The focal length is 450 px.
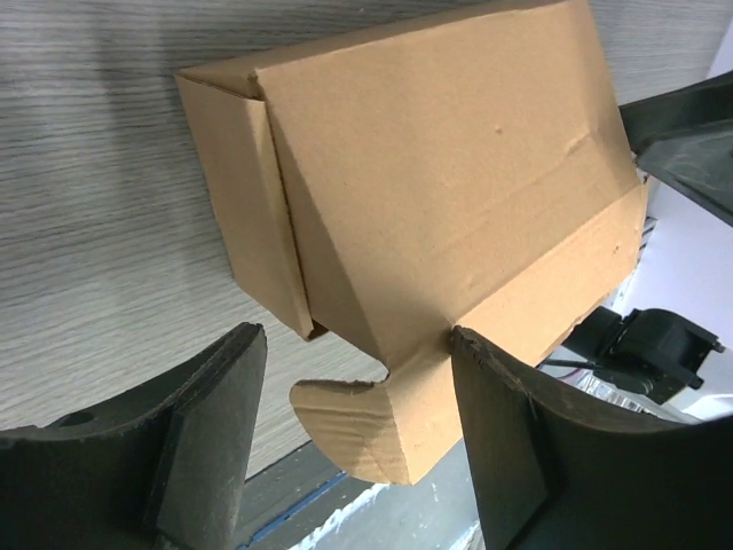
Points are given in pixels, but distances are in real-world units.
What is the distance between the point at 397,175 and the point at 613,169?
0.423 feet

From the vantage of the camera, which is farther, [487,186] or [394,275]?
[487,186]

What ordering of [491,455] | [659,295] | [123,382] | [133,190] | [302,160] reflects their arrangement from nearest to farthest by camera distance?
[491,455], [302,160], [133,190], [123,382], [659,295]

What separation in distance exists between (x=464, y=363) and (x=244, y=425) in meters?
0.063

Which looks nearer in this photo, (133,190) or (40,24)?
(40,24)

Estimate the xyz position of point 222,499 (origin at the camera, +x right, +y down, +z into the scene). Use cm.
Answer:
(-3.3, 5.1, 10.3)

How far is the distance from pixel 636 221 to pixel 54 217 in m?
0.258

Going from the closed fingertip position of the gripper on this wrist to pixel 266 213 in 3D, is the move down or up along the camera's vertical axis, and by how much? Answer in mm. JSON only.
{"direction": "up", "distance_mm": 38}

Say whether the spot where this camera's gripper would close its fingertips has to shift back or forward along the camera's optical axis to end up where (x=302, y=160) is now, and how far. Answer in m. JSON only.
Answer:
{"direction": "back", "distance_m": 0.026}

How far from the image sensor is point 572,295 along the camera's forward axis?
0.203 m

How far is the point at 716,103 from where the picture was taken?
0.229 m

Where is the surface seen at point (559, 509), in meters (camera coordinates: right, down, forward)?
(0.030, 0.036, 0.070)

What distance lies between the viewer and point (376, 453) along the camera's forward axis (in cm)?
14.7

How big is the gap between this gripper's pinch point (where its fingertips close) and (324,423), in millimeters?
34

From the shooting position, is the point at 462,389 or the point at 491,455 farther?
the point at 462,389

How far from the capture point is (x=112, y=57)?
0.442 feet

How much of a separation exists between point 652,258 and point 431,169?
0.739 metres

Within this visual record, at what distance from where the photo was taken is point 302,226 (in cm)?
13.3

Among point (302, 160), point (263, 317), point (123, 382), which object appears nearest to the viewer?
point (302, 160)

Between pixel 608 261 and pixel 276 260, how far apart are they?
0.547ft

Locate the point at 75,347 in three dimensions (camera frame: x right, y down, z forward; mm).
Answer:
(-109, 26, 165)

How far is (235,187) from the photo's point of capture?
14.8 centimetres

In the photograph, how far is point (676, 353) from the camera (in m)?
0.432

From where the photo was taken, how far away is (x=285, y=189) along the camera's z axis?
0.130m

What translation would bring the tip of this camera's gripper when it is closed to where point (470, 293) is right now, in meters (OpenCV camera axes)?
(0.039, -0.013, 0.005)

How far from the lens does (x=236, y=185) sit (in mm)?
146
